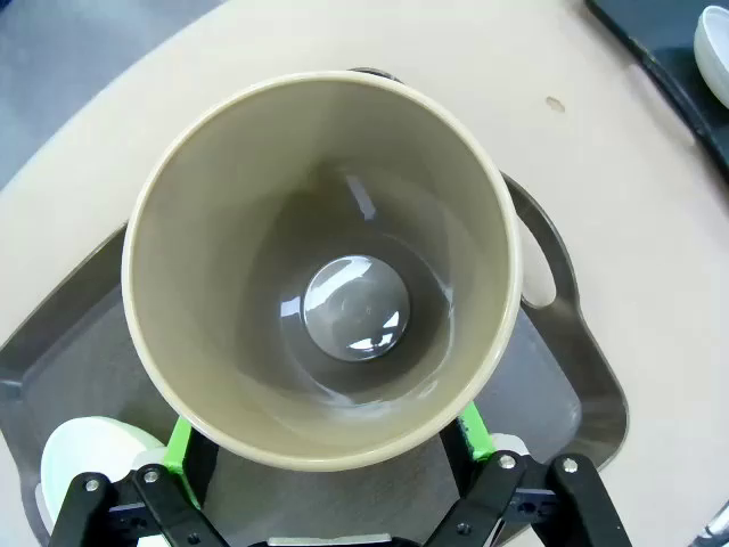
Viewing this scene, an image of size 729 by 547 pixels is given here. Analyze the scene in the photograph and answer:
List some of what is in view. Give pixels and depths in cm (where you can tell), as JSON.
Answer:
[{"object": "grey-brown plastic tray", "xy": [570, 377], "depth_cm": 22.7}, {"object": "tall tan handleless cup", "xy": [320, 275]}]

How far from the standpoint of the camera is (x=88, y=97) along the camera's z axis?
283 millimetres

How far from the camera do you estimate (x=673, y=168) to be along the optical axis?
0.800 feet

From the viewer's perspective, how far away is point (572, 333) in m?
0.217

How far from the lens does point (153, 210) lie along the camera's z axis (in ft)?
0.290

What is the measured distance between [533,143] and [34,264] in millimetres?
391

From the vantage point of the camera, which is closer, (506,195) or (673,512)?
(506,195)

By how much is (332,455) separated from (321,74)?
0.083 metres

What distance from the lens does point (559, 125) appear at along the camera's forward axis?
253mm

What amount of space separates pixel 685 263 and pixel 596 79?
6.12 inches

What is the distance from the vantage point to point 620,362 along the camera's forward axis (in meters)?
0.231

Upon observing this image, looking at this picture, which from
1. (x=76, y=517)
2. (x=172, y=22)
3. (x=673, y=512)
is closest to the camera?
(x=76, y=517)

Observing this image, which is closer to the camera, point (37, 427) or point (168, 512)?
point (168, 512)

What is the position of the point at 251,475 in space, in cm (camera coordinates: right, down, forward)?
(-6.5, 12.0, 23.3)

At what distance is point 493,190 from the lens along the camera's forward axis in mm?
82

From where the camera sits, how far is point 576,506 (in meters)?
0.075

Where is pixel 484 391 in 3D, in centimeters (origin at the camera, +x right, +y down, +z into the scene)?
(7.6, 6.5, 23.2)

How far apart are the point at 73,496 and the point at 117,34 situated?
0.389 metres
